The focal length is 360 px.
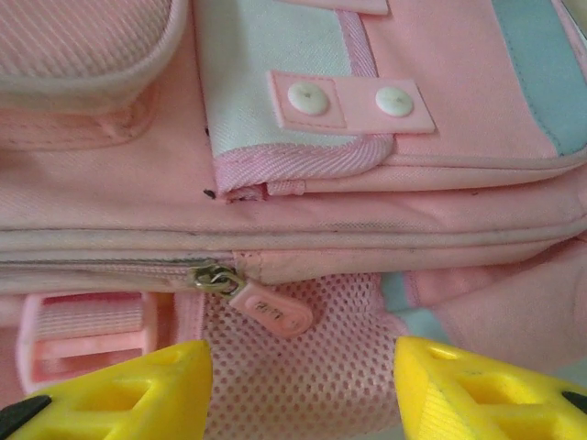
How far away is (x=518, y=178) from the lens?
0.443 feet

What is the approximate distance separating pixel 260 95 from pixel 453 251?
0.281 ft

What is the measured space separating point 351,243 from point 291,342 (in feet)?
0.124

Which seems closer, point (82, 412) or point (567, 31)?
point (82, 412)

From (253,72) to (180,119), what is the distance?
3.0 centimetres

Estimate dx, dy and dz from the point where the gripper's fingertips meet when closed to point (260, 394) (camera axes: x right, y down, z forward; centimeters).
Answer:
(-1.2, 1.8, 1.7)

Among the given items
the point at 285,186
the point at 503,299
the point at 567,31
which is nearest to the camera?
the point at 285,186

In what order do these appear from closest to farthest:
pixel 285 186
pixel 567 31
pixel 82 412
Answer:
pixel 82 412 → pixel 285 186 → pixel 567 31

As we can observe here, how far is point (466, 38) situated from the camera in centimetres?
15.3

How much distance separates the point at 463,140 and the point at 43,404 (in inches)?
5.60

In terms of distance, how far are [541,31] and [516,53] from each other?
19 millimetres

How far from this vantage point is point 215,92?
0.387ft

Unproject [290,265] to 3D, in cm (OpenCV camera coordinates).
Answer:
(-0.1, 1.3, 11.1)

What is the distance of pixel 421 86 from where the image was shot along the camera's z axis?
0.456ft

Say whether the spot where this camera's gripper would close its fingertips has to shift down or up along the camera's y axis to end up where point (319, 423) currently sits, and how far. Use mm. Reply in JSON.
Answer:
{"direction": "down", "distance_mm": 28}

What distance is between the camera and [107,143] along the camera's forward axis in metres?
0.106

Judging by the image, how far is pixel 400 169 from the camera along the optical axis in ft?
0.402

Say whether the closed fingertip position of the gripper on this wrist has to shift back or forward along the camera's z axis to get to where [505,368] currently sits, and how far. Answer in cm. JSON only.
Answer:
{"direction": "back", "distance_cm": 2.3}

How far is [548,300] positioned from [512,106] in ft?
0.252

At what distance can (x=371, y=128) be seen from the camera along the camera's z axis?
0.404ft

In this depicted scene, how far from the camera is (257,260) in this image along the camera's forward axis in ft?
0.353

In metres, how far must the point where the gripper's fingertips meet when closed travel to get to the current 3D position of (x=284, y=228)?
0.037

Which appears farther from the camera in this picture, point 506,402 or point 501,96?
point 501,96

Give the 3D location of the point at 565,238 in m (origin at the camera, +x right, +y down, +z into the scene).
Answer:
(0.107, 0.006, 0.140)

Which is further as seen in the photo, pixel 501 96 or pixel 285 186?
pixel 501 96

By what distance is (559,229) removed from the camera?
13.7 cm

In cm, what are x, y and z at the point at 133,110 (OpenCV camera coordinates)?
(-4.8, -3.4, 10.8)
